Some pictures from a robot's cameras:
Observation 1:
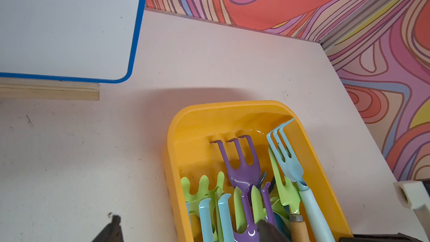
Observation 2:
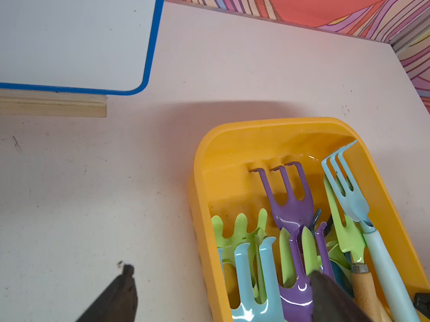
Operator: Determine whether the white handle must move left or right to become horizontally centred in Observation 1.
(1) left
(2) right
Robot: 1
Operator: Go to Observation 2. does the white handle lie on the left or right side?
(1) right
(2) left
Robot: 1
